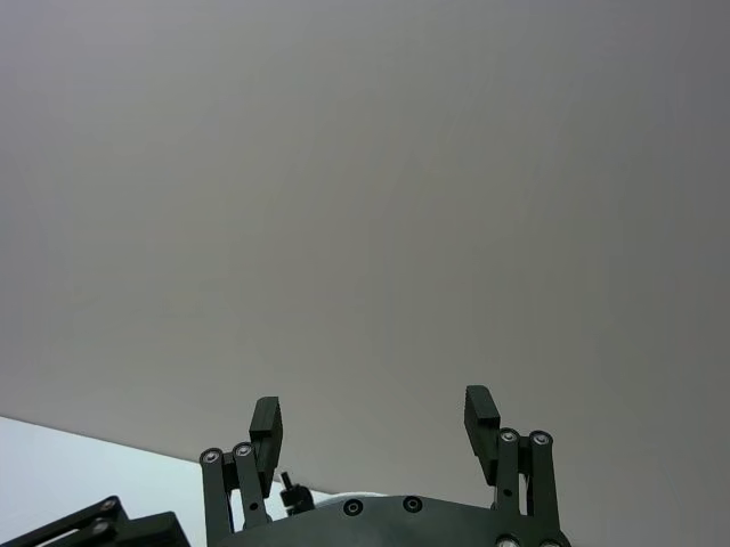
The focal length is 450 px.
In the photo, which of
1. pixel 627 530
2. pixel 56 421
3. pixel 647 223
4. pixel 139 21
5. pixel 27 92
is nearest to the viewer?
pixel 647 223

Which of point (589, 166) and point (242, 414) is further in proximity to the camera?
point (242, 414)

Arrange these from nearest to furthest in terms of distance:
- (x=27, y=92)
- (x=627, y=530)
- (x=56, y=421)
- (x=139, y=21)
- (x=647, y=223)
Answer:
(x=647, y=223) → (x=627, y=530) → (x=139, y=21) → (x=27, y=92) → (x=56, y=421)

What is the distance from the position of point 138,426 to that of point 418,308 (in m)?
0.38

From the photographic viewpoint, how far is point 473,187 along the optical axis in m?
0.30

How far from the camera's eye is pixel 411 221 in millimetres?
324

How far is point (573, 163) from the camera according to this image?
272mm

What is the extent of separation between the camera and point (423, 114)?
29.9 cm

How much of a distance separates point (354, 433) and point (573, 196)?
0.27 m

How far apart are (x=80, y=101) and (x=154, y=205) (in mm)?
115

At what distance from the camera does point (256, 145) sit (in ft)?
1.17

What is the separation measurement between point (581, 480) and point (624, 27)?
0.30 m

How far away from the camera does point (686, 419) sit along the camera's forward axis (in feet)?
0.95

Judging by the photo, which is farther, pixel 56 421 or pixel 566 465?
pixel 56 421

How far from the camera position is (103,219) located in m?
0.44

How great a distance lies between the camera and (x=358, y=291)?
0.36 metres

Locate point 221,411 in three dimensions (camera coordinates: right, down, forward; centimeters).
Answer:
(-14.4, 14.2, 46.0)

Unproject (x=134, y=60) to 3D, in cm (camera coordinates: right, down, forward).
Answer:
(-19.1, -17.9, 37.4)

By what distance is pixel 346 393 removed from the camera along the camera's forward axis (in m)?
0.39

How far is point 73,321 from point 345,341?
1.106ft

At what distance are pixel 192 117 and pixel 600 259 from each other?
12.87 inches

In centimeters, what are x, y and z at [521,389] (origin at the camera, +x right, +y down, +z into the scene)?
(11.7, 8.4, 32.8)
